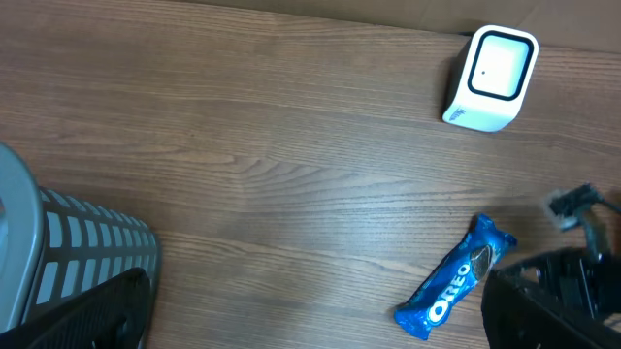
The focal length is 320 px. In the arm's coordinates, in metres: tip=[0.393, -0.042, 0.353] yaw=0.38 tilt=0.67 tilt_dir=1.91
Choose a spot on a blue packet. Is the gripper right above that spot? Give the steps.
Blue packet: at (421, 314)
Going straight down, the gripper lands at: (302, 253)
Gap right in the image ≈ 0.150 m
Gap up in the image ≈ -0.074 m
Image right, in the arm's axes = (cos(yaw), sin(yaw)) = (cos(0.38), sin(0.38)) = (0.929, 0.371)
Image up, in the arm's axes = (-sin(yaw), cos(yaw)) = (-0.371, 0.929)
Move = gap right × image right + gap up × image up = 0.150 × (0.929, 0.371) + (-0.074) × (-0.371, 0.929) = (0.167, -0.013) m
Target = tip + move = (0.393, -0.042) + (0.167, -0.013) = (0.560, -0.055) m
Length of the move = √(0.167² + (-0.013)²) = 0.168 m
Lined up (within 0.02 m)? 0.168 ≥ 0.02, so no
